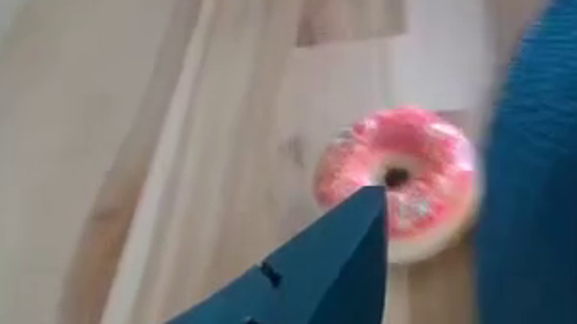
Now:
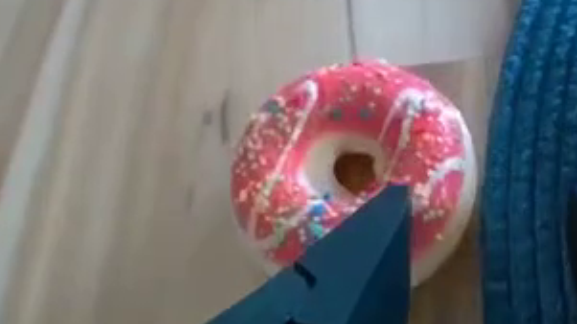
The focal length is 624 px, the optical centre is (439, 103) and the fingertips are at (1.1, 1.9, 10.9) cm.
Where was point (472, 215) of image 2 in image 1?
[474, 212]
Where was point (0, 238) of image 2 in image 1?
[142, 225]
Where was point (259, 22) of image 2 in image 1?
[321, 84]
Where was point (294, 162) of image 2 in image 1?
[360, 171]
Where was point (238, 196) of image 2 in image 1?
[320, 192]
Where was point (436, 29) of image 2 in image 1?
[447, 88]
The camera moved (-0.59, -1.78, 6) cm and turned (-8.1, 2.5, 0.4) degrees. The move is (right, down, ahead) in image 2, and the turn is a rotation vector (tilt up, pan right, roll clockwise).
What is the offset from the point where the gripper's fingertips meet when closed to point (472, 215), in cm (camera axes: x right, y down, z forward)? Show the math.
Match in image 1: (474, 212)
Lens distortion: small
Without the rotation = (474, 212) rotated by (8.1, -2.5, -0.4) degrees = (447, 122)
Parallax in y = 122 - 215 = -93 px
Pixels from centre = 122 - 103 = 19 px
Depth = (focal length * move down - pixels from centre * move ahead) / parallax = (624 * (-1.78) - 19 * 6) / (-93) = (-1110.72 - 114) / (-93) = -1224.72 / (-93) = 13.2 cm
Right of the camera = (x - centre x) * depth / focal length = (472 - 439) * 13.2 / 624 = 0.7 cm
Down from the camera = (y - centre y) * depth / focal length = (215 - 103) * 13.2 / 624 = 2.4 cm
Offset = (right, down, depth) - fingertips = (0.7, 2.4, 13.2) - (1.1, 1.9, 10.9) = (-0.4, 0.5, 2.3) cm
Between the fingers? no
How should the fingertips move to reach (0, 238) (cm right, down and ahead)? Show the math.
Match in image 1: (142, 225)
Lens distortion: small
Without the rotation = (142, 225) rotated by (8.1, -2.5, -0.4) degrees = (114, 139)
Parallax in x = 114 - 0 = 114 px
Pixels from centre = 114 - 439 = -325 px
Depth = (focal length * move right - pixels from centre * move ahead) / parallax = (624 * (-0.59) - (-325) * 6) / 114 = (-368.16 - (-1950)) / 114 = 1581.84 / 114 = 13.9 cm
Right of the camera = (x - centre x) * depth / focal length = (0 - 439) * 13.9 / 624 = -9.8 cm
Down from the camera = (y - centre y) * depth / focal length = (238 - 103) * 13.9 / 624 = 3.0 cm
Offset = (right, down, depth) - fingertips = (-9.8, 3.0, 13.9) - (1.1, 1.9, 10.9) = (-10.9, 1.1, 3.0) cm
Between the fingers? no
